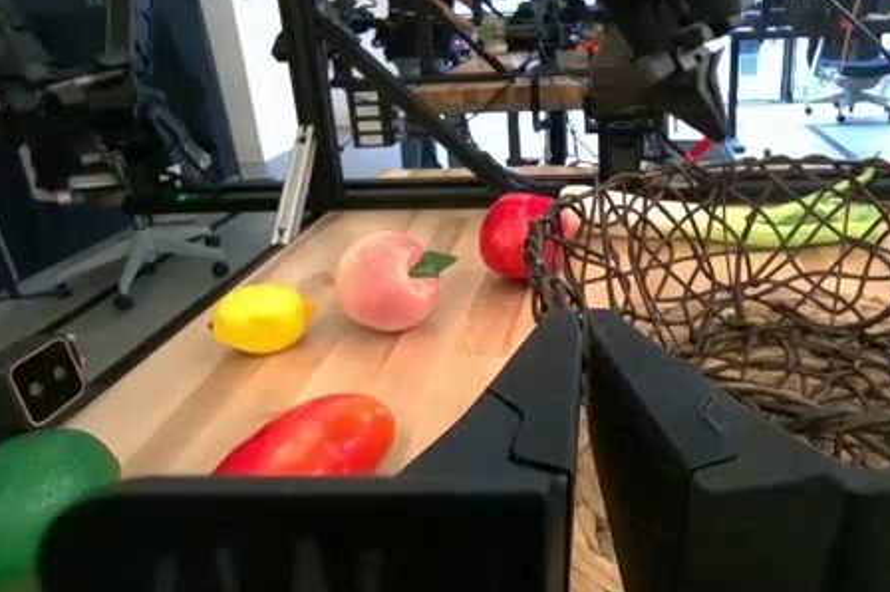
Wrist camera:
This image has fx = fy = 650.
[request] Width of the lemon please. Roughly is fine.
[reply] 64 mm
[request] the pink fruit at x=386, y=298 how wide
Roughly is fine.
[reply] 78 mm
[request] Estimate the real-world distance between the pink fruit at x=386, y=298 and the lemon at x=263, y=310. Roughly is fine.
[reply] 88 mm
